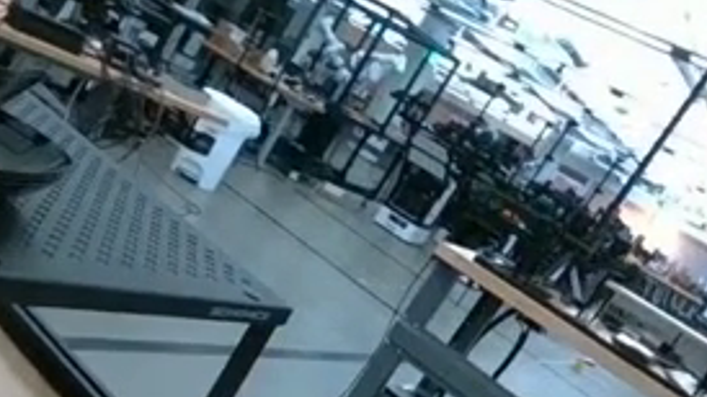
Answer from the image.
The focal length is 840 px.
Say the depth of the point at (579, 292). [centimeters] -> Close to 304.3 centimeters.
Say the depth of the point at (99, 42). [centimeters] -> Close to 274.8 centimeters.
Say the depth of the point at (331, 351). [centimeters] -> Close to 369.7 centimeters.
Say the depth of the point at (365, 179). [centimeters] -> Close to 486.5 centimeters.
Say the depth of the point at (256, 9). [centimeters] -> Close to 466.8 centimeters.
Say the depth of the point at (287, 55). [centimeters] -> Close to 476.6 centimeters.
